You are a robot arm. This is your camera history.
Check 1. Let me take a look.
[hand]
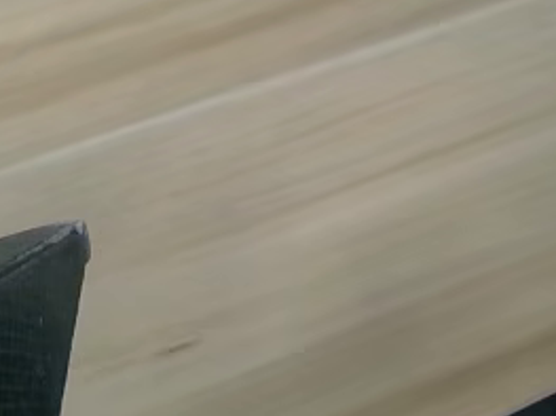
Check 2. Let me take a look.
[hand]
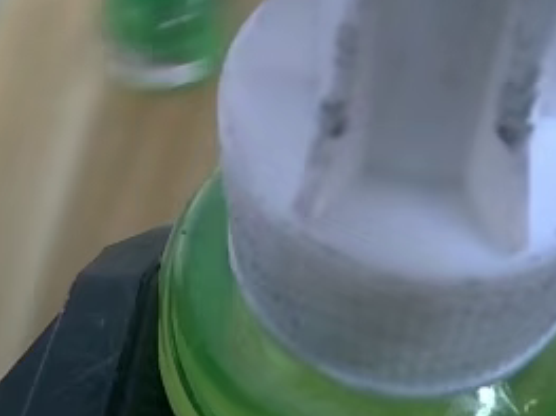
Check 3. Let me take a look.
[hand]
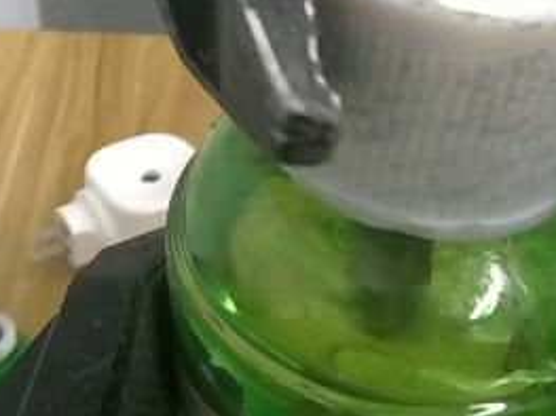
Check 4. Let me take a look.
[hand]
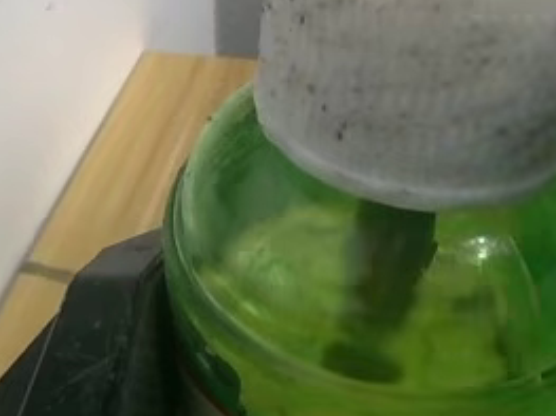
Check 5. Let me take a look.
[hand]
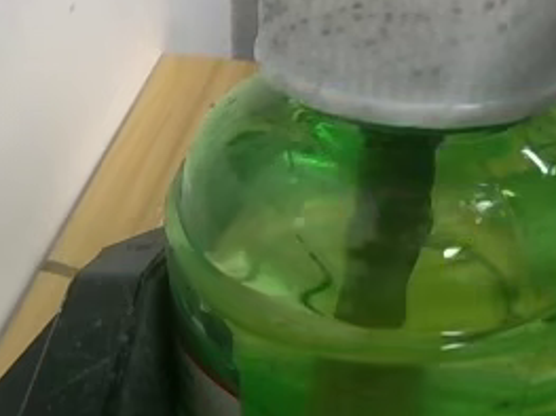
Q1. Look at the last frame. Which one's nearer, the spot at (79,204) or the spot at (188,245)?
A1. the spot at (188,245)

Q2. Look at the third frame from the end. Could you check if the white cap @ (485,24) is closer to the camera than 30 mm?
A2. no

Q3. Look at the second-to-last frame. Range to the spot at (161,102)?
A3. 585 mm

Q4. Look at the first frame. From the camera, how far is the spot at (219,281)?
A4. 216 mm

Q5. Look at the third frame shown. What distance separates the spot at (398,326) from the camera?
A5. 63 mm

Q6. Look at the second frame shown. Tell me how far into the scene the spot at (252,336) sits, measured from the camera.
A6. 65 mm

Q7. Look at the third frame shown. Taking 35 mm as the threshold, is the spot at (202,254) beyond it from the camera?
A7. yes

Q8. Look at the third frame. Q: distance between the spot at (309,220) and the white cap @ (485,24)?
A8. 20 mm

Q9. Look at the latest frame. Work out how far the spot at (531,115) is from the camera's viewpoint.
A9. 62 mm

